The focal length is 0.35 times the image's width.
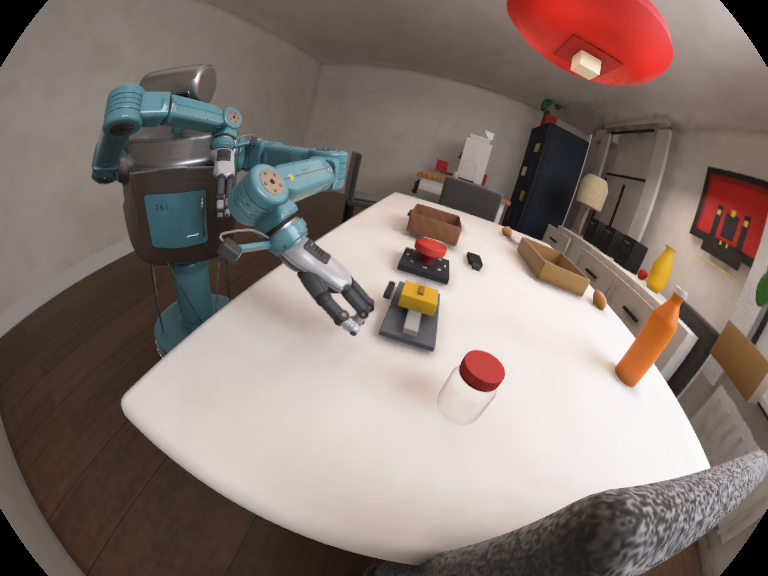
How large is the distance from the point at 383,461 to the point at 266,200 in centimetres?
34.2

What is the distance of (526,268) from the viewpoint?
1032 mm

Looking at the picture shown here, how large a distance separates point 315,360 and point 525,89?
458.6cm

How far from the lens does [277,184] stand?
31.7cm

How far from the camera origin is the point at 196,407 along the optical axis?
0.817 ft

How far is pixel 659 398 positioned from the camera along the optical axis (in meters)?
0.42

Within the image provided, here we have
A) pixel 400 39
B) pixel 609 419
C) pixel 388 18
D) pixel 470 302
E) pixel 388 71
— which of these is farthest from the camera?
pixel 388 71

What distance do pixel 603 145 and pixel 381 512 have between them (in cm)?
467.5

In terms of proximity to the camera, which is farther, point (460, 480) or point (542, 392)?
point (542, 392)

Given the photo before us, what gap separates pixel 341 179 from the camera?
559 millimetres

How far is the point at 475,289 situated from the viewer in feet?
2.36

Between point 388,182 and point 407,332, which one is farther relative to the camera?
point 388,182

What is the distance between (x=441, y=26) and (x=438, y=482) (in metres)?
3.50

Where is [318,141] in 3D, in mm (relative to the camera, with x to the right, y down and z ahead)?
(-1307, -2923, 4665)

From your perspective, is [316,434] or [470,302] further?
[470,302]

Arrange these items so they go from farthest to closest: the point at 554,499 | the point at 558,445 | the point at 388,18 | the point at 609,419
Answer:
the point at 388,18, the point at 609,419, the point at 558,445, the point at 554,499

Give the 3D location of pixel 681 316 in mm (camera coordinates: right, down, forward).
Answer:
(1758, 168, 855)

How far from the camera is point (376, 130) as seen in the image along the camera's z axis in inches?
171.89

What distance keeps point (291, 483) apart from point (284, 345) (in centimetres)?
21.5

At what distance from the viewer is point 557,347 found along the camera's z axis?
0.55 m

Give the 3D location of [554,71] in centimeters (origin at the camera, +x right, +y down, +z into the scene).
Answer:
(198.5, -252.0, 191.4)

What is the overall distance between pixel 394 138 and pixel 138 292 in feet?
14.95

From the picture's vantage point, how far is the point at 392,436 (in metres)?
0.29
